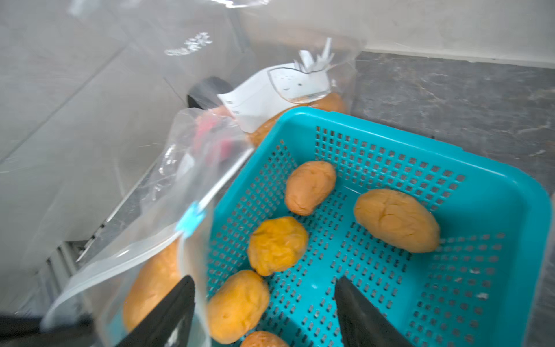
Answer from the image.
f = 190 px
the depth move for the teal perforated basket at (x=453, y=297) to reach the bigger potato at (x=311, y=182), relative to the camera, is farther
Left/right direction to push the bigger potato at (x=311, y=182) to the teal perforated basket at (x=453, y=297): right.
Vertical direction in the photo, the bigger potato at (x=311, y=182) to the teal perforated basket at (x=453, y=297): down.
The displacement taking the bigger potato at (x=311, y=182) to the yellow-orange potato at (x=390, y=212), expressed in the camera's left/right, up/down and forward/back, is 81 millimetres to the right, 30 millimetres down and 50 millimetres back.
